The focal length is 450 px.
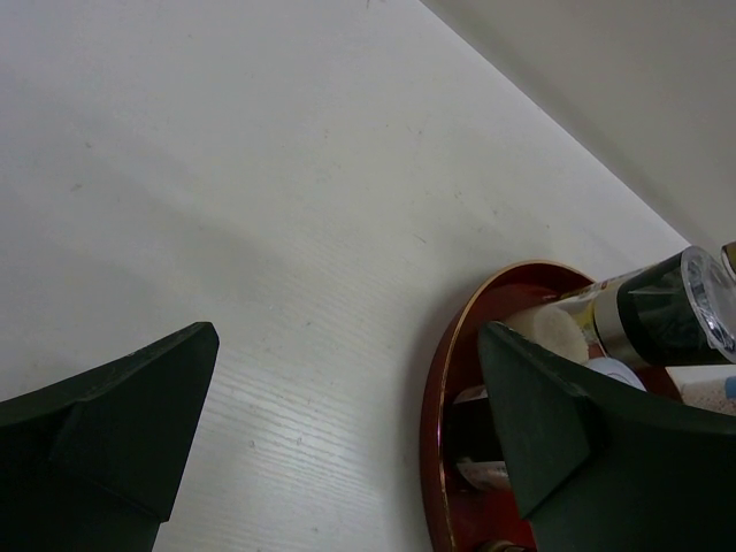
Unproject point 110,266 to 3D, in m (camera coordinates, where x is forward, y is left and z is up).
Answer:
(0.204, 0.114, 0.007)

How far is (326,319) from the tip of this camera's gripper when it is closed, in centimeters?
10.7

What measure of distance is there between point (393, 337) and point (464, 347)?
0.181 feet

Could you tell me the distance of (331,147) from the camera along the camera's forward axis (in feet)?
1.00

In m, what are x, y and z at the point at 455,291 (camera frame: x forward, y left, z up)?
(0.323, -0.069, -0.007)

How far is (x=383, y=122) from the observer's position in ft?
1.13

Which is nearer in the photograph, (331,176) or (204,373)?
(204,373)

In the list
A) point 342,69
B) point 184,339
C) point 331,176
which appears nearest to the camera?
point 184,339

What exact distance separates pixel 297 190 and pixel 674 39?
43.6 cm

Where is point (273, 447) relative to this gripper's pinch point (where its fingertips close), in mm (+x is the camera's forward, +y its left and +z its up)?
(65, 37, -63)

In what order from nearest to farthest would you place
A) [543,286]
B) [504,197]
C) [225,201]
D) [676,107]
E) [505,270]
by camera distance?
[225,201] < [505,270] < [543,286] < [504,197] < [676,107]

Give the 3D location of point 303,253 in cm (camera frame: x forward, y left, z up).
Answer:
(26.3, 3.3, 1.7)

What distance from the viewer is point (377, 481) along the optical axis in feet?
0.78

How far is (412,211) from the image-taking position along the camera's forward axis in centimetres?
32.7

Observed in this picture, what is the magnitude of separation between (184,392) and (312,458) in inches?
4.60

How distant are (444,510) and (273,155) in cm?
22.3

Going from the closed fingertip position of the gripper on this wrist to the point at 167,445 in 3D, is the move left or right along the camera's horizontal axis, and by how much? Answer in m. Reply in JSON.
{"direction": "left", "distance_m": 0.044}

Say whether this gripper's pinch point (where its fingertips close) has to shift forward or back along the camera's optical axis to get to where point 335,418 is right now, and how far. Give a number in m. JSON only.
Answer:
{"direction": "forward", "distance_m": 0.088}

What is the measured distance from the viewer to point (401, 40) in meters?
0.40

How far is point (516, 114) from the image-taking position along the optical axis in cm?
47.1

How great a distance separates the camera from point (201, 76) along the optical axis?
26.9cm

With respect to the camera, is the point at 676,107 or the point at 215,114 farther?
the point at 676,107

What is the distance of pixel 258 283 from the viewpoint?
241 mm

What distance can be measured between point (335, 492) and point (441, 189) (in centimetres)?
23.5

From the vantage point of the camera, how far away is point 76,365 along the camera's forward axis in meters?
0.18

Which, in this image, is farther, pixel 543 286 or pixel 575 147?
pixel 575 147

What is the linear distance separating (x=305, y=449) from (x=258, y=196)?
142 millimetres
